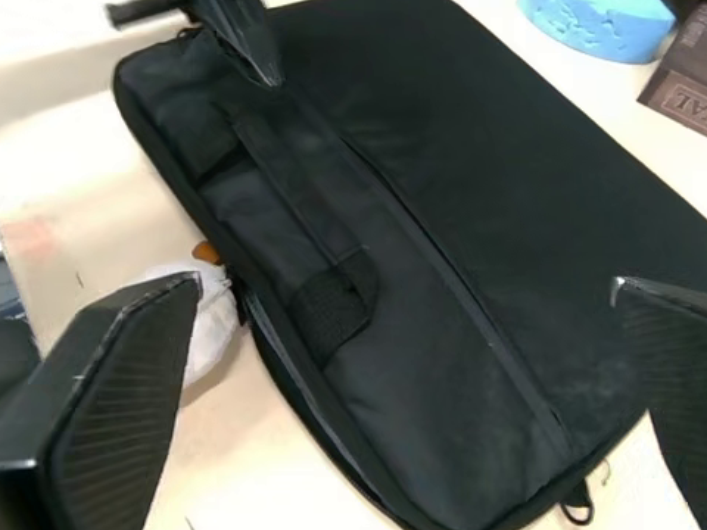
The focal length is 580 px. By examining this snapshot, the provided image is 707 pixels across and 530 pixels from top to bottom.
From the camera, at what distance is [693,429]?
81mm

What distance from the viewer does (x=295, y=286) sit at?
295 millimetres

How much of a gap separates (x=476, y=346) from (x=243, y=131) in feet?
0.605

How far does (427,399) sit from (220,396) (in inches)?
4.01

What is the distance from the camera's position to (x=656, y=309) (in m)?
0.091

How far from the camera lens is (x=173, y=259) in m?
0.329

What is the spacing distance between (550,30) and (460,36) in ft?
0.353

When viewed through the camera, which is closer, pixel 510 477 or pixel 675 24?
pixel 510 477

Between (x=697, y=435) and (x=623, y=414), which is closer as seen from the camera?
(x=697, y=435)

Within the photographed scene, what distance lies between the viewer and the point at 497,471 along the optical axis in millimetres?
259

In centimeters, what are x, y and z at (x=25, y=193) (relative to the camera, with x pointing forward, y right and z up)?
(34.5, -19.6, 4.3)

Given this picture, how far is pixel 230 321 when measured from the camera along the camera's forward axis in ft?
0.995

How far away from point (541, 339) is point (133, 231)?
233 millimetres

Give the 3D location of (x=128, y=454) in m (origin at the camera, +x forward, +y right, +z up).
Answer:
(0.073, -0.028, -0.024)

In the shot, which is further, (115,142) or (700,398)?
(115,142)

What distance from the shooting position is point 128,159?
36.6 cm

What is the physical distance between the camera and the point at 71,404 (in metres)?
0.062
